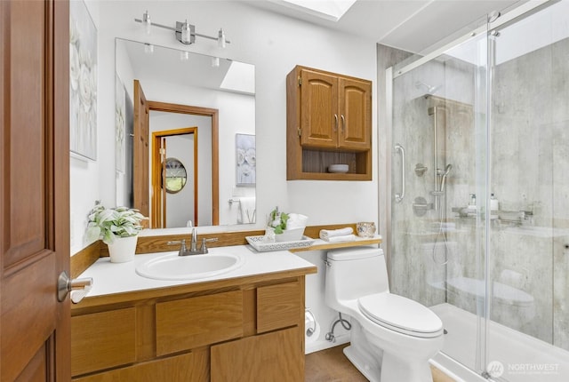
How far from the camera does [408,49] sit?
229 cm

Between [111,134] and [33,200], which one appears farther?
[111,134]

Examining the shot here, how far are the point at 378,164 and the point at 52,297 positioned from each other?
2.08 metres

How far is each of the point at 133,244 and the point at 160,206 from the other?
0.29 m

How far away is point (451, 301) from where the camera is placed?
212 centimetres

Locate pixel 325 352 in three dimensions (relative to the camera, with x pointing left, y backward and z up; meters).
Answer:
(-0.30, -1.94, -1.17)

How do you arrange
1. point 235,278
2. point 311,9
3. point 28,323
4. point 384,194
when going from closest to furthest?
point 28,323 → point 235,278 → point 311,9 → point 384,194

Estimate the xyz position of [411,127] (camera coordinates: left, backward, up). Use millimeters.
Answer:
(-1055, -2234, 529)

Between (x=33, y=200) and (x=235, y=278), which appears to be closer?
(x=33, y=200)

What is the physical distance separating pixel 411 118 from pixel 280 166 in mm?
1228

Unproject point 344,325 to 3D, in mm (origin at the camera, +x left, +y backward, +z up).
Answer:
(-447, -1999, -1003)

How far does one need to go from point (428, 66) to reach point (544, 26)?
67 cm

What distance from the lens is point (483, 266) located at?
6.27 feet

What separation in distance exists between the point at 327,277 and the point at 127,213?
4.23 ft

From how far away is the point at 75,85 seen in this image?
1.06m

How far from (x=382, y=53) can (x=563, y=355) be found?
240cm

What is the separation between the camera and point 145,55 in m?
1.54

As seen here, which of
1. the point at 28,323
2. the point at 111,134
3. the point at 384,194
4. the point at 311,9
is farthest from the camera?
the point at 384,194

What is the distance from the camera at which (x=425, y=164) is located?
223cm

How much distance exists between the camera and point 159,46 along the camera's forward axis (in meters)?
1.55

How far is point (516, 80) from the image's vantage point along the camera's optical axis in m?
1.89

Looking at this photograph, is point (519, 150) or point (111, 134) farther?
point (519, 150)

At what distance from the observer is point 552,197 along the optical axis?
1.77m
